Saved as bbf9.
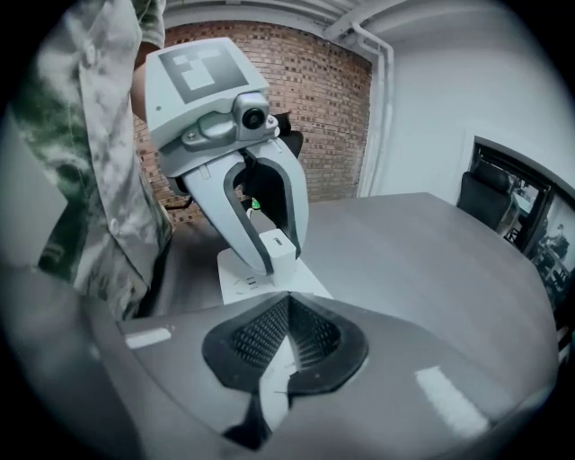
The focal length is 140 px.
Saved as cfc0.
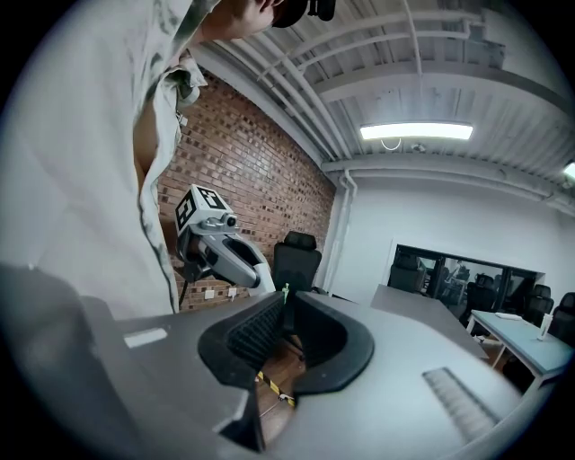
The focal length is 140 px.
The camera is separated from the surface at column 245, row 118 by 104.2 cm.
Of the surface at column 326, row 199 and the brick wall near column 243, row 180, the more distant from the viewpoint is the surface at column 326, row 199.
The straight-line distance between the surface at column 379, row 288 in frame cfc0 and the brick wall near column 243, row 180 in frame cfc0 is 172.6 cm.
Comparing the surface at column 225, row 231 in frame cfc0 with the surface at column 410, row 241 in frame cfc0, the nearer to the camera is the surface at column 225, row 231 in frame cfc0.
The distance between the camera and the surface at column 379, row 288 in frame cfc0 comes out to 118.7 cm.
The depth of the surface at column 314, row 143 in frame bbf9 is 133.1 cm.
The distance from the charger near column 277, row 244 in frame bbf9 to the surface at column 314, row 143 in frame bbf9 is 155.8 cm.
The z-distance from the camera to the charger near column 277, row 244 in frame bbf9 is 11.4 cm.
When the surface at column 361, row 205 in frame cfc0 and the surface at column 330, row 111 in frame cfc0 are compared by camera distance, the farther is the surface at column 361, row 205 in frame cfc0.
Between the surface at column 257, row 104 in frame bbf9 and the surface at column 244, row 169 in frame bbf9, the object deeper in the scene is the surface at column 244, row 169 in frame bbf9.
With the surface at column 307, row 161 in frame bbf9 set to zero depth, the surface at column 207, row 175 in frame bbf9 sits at -132.7 cm.
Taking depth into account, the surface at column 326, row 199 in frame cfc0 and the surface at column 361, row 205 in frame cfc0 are 65.4 cm apart.
